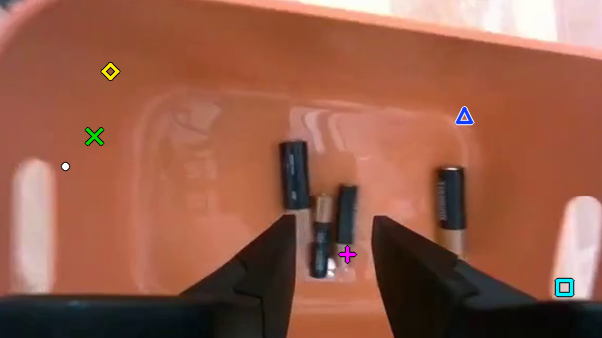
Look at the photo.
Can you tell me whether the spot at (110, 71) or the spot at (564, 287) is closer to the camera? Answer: spot at (110, 71)
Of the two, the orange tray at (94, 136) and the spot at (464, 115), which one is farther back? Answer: spot at (464, 115)
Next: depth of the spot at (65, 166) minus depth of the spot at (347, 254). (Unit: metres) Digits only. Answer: -0.052
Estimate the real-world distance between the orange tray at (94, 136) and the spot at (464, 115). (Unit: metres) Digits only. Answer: 0.177
